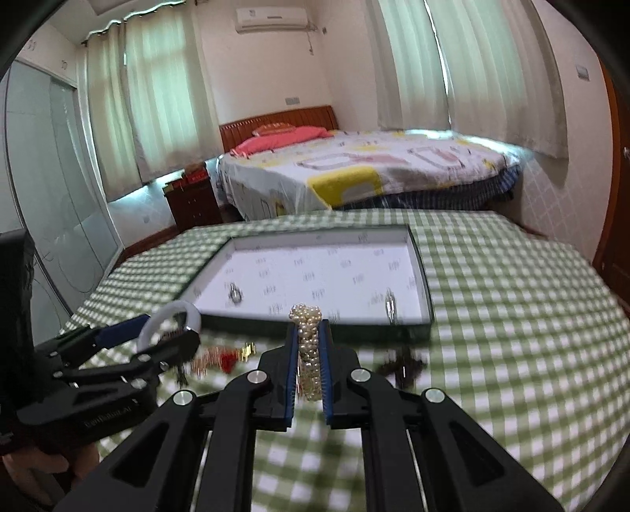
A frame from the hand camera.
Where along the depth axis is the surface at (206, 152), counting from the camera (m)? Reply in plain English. In camera coordinates, the surface at (206, 152) has a depth of 2.1 m.
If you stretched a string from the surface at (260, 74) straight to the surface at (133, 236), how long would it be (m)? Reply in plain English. A straight line from the surface at (260, 74) to the surface at (133, 236) would be 2.3 m long.
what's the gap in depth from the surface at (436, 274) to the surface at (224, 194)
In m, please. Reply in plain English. Measured from the camera, the surface at (224, 194) sits behind the surface at (436, 274) by 2.1 m.
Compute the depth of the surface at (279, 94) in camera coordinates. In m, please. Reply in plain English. Looking through the camera, the surface at (279, 94) is about 2.2 m away.
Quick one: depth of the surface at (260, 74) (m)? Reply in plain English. The surface at (260, 74) has a depth from the camera of 2.0 m.
